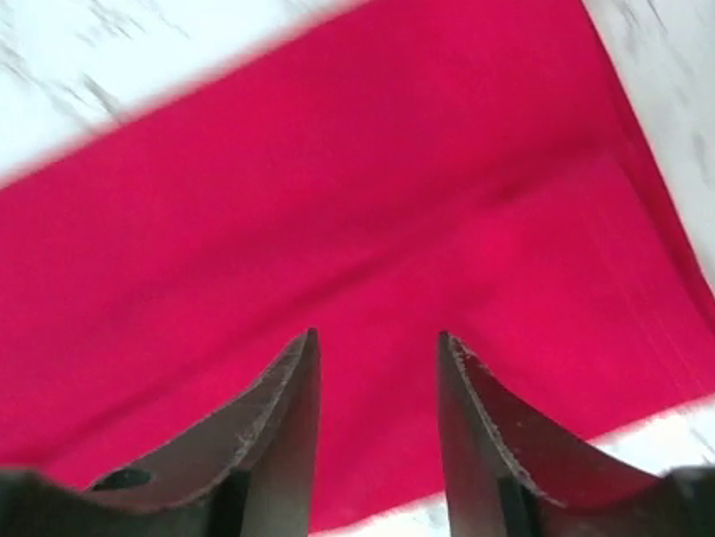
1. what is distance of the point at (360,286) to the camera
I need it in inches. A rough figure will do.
Around 11 inches
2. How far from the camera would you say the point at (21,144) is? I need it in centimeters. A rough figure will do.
Around 33 centimeters
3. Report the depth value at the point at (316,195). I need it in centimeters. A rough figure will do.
Around 29 centimeters
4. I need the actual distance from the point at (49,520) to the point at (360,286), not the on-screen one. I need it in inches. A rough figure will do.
Around 10 inches
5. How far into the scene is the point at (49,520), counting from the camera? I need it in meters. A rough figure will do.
Around 0.04 meters
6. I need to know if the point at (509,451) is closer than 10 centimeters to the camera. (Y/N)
Y
